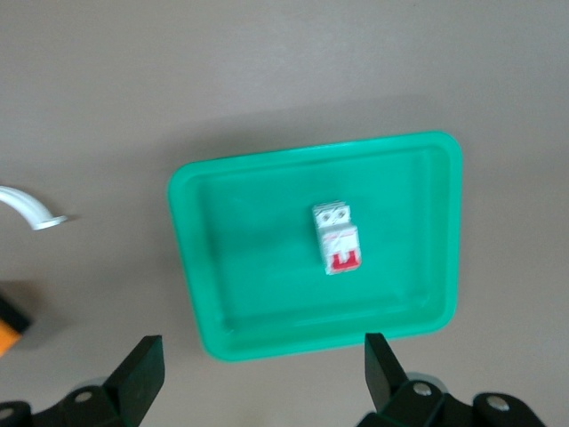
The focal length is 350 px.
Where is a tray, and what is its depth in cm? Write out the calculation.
Position in the image: (192, 266)
Endpoints: (183, 266), (459, 229)
Size in the image = √((459 - 183)² + (266 - 229)²) = 278 px
True size ≈ 33.6 cm
Depth = focal length × true size / size in the image = 350 × 33.6 / 278 = 42.3 cm
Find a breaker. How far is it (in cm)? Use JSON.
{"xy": [336, 239], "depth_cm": 36.4}
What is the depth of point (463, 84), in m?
0.389
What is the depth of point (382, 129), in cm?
39.9
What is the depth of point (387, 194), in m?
0.422
